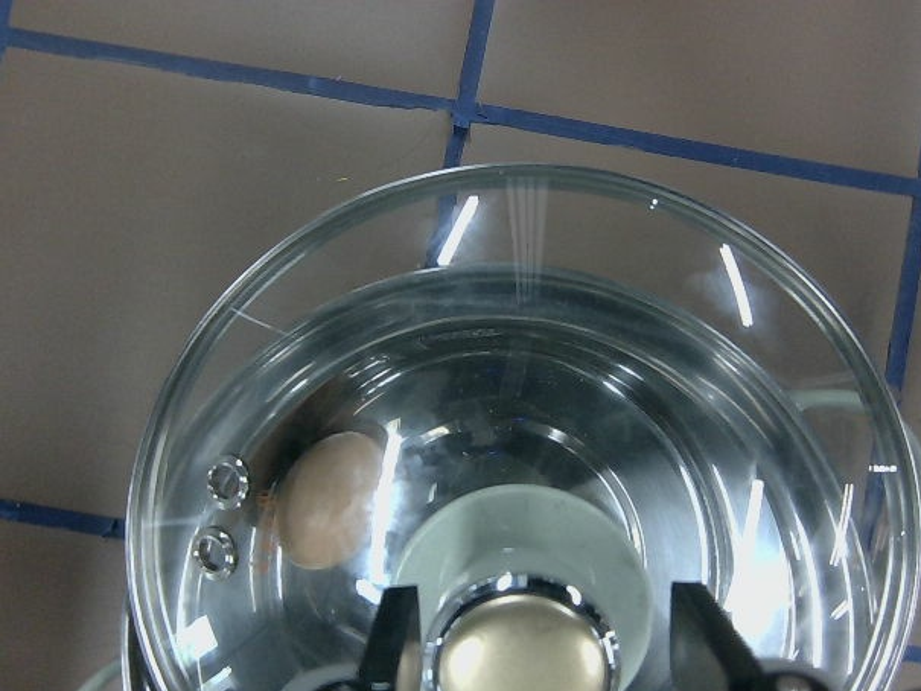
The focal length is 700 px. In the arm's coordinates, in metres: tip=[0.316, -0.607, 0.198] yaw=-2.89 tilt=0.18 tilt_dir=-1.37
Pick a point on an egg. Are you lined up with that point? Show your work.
Egg: at (326, 495)
Spot straight below the gripper: (544, 625)
Gap right in the picture ≈ -0.065 m
Gap up in the picture ≈ 0.024 m
Picture right, in the arm's axes = (cos(yaw), sin(yaw)) = (cos(-2.89), sin(-2.89)) = (-0.969, -0.249)
Picture up, in the arm's axes = (-sin(yaw), cos(yaw)) = (0.249, -0.969)
Move = gap right × picture right + gap up × picture up = -0.065 × (-0.969, -0.249) + 0.024 × (0.249, -0.969) = (0.069, -0.007) m
New position = tip + move = (0.316, -0.607) + (0.069, -0.007) = (0.385, -0.614) m
Length of the move = √(0.069² + (-0.007)²) = 0.069 m
Lined up (within 0.02 m)? 0.069 ≥ 0.02, so no
